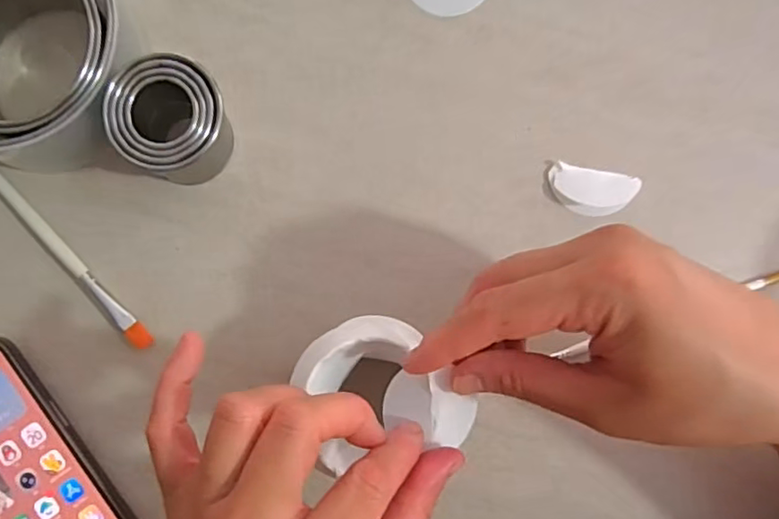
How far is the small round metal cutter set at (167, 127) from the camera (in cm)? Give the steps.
Opposite edges: (101, 120), (228, 120)
Real size ≈ 6.4 cm
Size in the image = 228 − 101 = 127 px
Focal length ≈ 600 px
Distance = focal length × real size ÷ size in the image = 600 × 6.4 ÷ 127 = 30.2 cm
